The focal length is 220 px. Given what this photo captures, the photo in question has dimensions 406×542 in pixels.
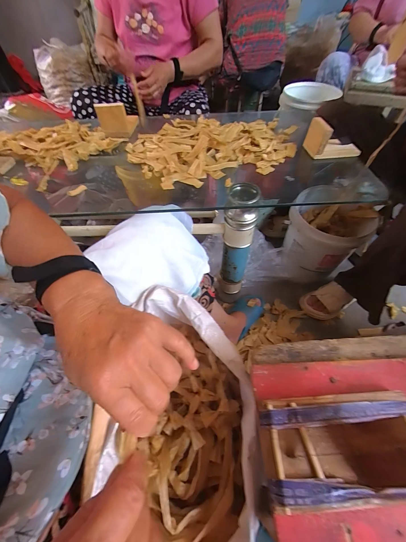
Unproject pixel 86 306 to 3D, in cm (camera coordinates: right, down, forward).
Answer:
(-10.9, 3.3, 20.5)

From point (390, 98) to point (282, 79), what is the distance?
3.650ft

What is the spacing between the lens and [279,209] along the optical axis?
955 mm

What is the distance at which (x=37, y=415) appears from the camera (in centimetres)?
25.2

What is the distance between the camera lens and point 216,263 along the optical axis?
86.0 centimetres

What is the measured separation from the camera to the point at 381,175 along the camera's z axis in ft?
2.151

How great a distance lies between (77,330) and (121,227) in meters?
0.294

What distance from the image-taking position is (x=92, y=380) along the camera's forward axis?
0.540 ft

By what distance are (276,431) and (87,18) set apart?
216.2 cm

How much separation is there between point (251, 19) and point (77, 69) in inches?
41.51

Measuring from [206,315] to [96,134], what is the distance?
577mm

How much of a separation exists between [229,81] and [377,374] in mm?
1664

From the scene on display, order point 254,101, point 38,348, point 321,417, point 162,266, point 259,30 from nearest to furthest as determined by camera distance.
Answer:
1. point 321,417
2. point 38,348
3. point 162,266
4. point 259,30
5. point 254,101

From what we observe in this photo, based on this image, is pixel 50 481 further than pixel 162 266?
No

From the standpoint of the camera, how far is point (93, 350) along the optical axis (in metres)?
0.177

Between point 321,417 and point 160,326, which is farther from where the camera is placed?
point 321,417

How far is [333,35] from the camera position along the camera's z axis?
140.5 cm

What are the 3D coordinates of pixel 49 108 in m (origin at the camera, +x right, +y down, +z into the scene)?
(-0.705, -0.745, 1.009)

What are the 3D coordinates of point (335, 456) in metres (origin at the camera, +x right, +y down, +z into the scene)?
(0.129, 0.181, 0.215)

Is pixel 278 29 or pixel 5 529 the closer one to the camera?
pixel 5 529

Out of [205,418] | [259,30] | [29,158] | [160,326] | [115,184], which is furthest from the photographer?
[259,30]

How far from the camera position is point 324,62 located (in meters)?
1.112

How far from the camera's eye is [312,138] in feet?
1.724
